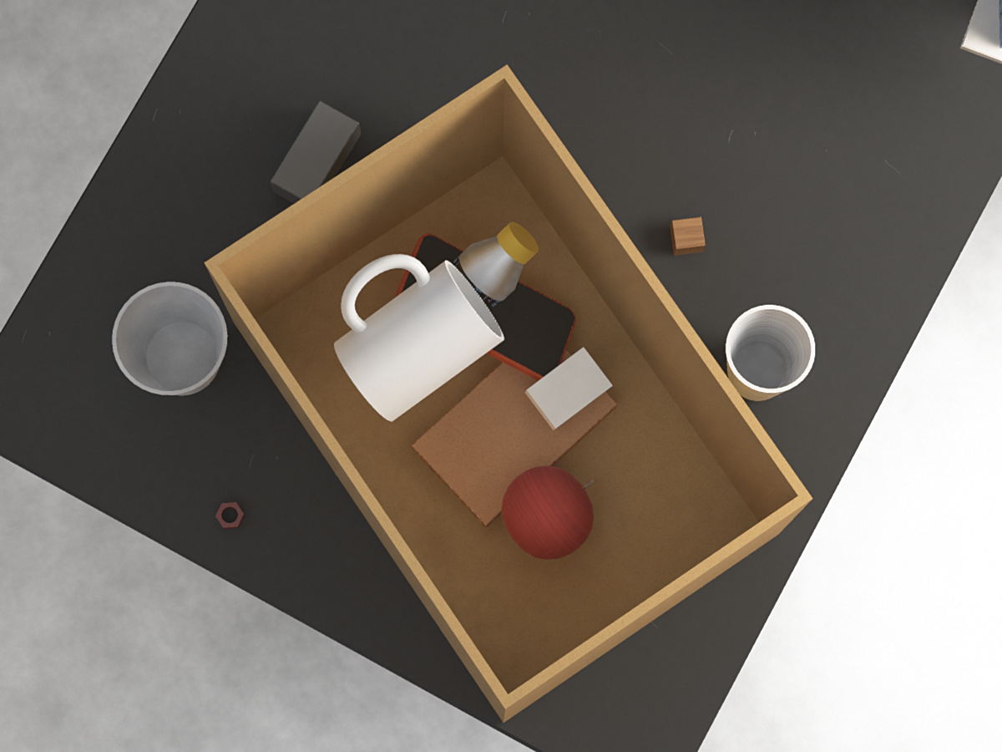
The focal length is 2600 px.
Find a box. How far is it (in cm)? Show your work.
Location: (316, 153)
Edges: (289, 200), (342, 113)
Apparent span = √((342 − 289)² + (200 − 113)²) = 102 px
Actual span ≈ 8.1 cm
Depth = focal length × actual span ÷ apparent span = 2600 × 8.1 ÷ 102 = 206.5 cm
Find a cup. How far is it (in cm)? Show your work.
Location: (169, 339)
Edges: (113, 338), (226, 338)
Apparent span = 226 − 113 = 113 px
Actual span ≈ 8.7 cm
Depth = focal length × actual span ÷ apparent span = 2600 × 8.7 ÷ 113 = 200.2 cm
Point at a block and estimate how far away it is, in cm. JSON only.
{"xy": [687, 236], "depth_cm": 204.9}
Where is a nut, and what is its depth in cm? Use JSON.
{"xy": [230, 506], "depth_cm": 202.3}
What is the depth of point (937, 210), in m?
2.078
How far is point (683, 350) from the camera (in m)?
1.878
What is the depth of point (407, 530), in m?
2.028
